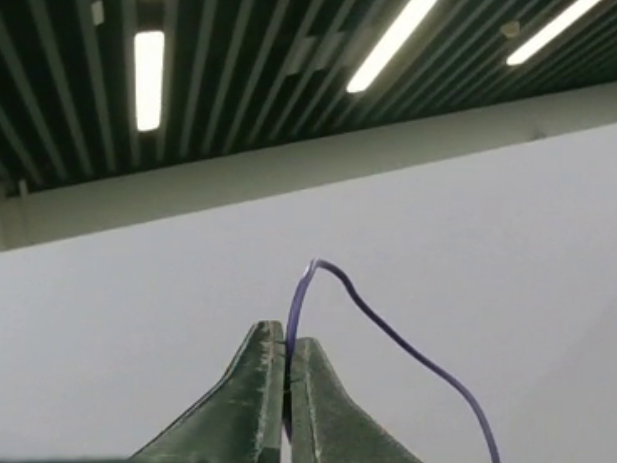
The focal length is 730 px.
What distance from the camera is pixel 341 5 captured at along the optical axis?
368.4 centimetres

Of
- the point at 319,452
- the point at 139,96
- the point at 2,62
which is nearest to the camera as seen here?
the point at 319,452

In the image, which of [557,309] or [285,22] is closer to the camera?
[557,309]

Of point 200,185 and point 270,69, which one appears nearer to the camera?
point 270,69

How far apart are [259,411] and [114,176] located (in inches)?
195.70

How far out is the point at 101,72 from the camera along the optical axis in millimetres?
3825

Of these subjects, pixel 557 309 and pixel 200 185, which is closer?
pixel 557 309

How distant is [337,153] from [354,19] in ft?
4.32

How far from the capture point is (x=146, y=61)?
12.414 feet

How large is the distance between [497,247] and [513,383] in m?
0.15

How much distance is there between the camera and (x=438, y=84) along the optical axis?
4585mm

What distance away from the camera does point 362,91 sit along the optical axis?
439.0 centimetres

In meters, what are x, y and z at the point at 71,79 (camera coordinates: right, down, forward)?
(-1.264, -0.805, 3.852)

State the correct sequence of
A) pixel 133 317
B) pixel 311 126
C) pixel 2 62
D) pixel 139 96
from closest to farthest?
1. pixel 133 317
2. pixel 2 62
3. pixel 139 96
4. pixel 311 126

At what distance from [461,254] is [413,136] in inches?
169.50

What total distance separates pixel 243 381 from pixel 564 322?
76.7cm

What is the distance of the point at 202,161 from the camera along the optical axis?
494.3 centimetres

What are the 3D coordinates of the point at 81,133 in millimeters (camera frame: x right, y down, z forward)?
(-1360, -584, 4319)

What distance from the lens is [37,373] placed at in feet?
2.52

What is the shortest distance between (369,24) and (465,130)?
145.6 centimetres

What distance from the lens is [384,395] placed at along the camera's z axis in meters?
0.77

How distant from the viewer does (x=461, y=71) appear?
4.48 m

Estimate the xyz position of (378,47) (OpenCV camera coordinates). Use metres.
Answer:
(0.376, -0.995, 3.986)
